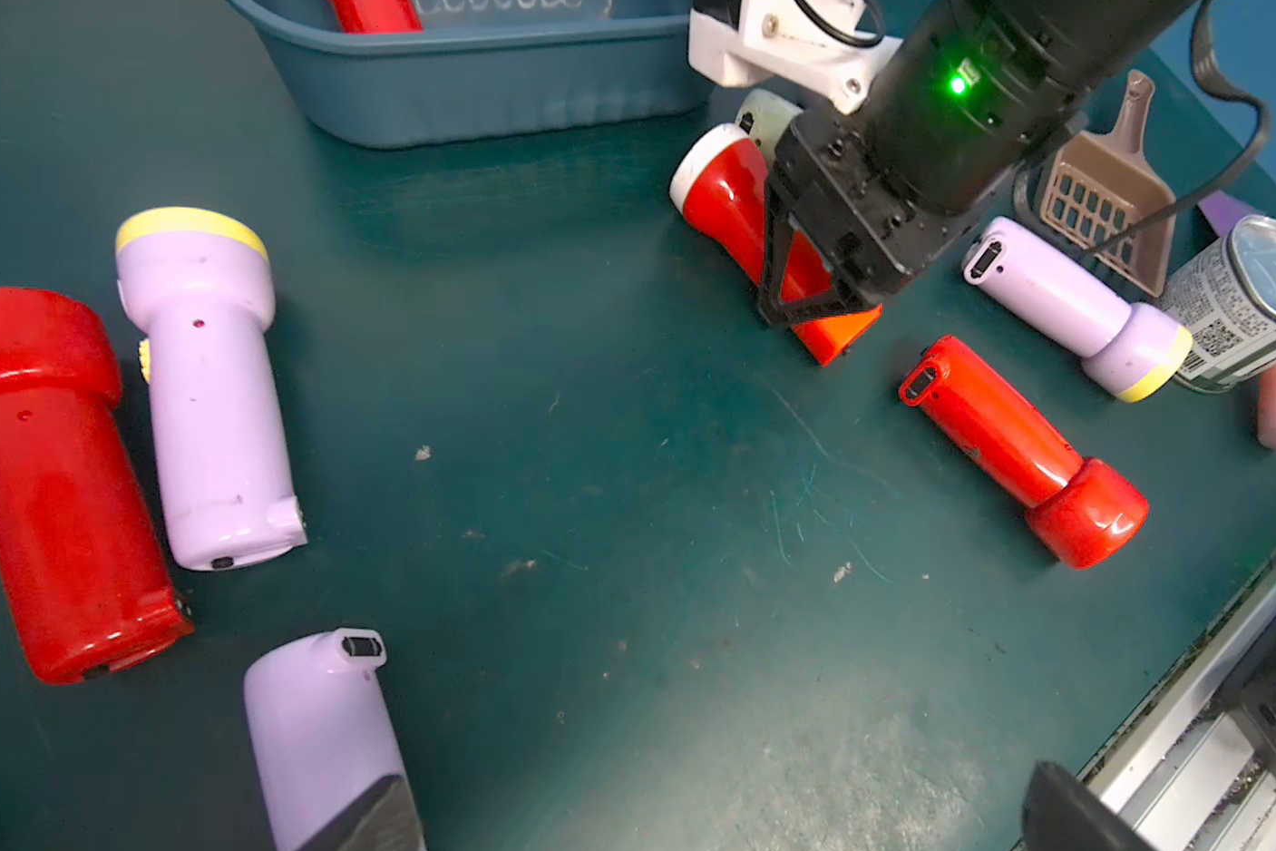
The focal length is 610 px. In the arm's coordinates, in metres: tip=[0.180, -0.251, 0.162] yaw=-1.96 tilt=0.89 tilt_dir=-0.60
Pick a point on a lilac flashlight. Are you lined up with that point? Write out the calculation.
Lilac flashlight: at (191, 263)
Where the gripper would land if lowered straight down: (619, 718)
Offset right in the picture ≈ -0.158 m
Offset up in the picture ≈ 0.135 m
Picture right, in the arm's axes = (cos(yaw), sin(yaw)) = (cos(-1.96), sin(-1.96)) = (-0.379, -0.925)
Picture up, in the arm's axes = (-sin(yaw), cos(yaw)) = (0.925, -0.379)
Move = offset right × picture right + offset up × picture up = -0.158 × (-0.379, -0.925) + 0.135 × (0.925, -0.379) = (0.185, 0.095) m
New position = tip + move = (0.180, -0.251) + (0.185, 0.095) = (0.365, -0.156) m
Distance to move = √(0.185² + 0.095²) = 0.208 m
Lined up (within 0.02 m)? 0.208 ≥ 0.02, so no
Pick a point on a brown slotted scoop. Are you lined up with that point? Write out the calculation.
Brown slotted scoop: at (1104, 188)
Where the gripper would land if lowered straight down: (619, 718)
Offset right in the picture ≈ 0.291 m
Offset up in the picture ≈ 0.288 m
Picture right, in the arm's axes = (cos(yaw), sin(yaw)) = (cos(-1.96), sin(-1.96)) = (-0.379, -0.925)
Picture up, in the arm's axes = (-sin(yaw), cos(yaw)) = (0.925, -0.379)
Move = offset right × picture right + offset up × picture up = 0.291 × (-0.379, -0.925) + 0.288 × (0.925, -0.379) = (0.156, -0.378) m
New position = tip + move = (0.180, -0.251) + (0.156, -0.378) = (0.336, -0.629) m
Distance to move = √(0.156² + (-0.378)²) = 0.409 m
Lined up (within 0.02 m)? 0.409 ≥ 0.02, so no
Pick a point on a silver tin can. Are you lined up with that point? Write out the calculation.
Silver tin can: at (1261, 293)
Where the gripper would land if lowered straight down: (619, 718)
Offset right in the picture ≈ 0.305 m
Offset up in the picture ≈ 0.182 m
Picture right, in the arm's axes = (cos(yaw), sin(yaw)) = (cos(-1.96), sin(-1.96)) = (-0.379, -0.925)
Picture up, in the arm's axes = (-sin(yaw), cos(yaw)) = (0.925, -0.379)
Move = offset right × picture right + offset up × picture up = 0.305 × (-0.379, -0.925) + 0.182 × (0.925, -0.379) = (0.053, -0.351) m
New position = tip + move = (0.180, -0.251) + (0.053, -0.351) = (0.233, -0.602) m
Distance to move = √(0.053² + (-0.351)²) = 0.355 m
Lined up (within 0.02 m)? 0.355 ≥ 0.02, so no
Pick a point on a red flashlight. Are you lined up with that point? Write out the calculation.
Red flashlight: at (1086, 513)
Where the gripper would land if lowered straight down: (619, 718)
Offset right in the picture ≈ 0.196 m
Offset up in the picture ≈ 0.076 m
Picture right, in the arm's axes = (cos(yaw), sin(yaw)) = (cos(-1.96), sin(-1.96)) = (-0.379, -0.925)
Picture up, in the arm's axes = (-sin(yaw), cos(yaw)) = (0.925, -0.379)
Move = offset right × picture right + offset up × picture up = 0.196 × (-0.379, -0.925) + 0.076 × (0.925, -0.379) = (-0.004, -0.210) m
New position = tip + move = (0.180, -0.251) + (-0.004, -0.210) = (0.176, -0.461) m
Distance to move = √((-0.004)² + (-0.210)²) = 0.210 m
Lined up (within 0.02 m)? 0.210 ≥ 0.02, so no
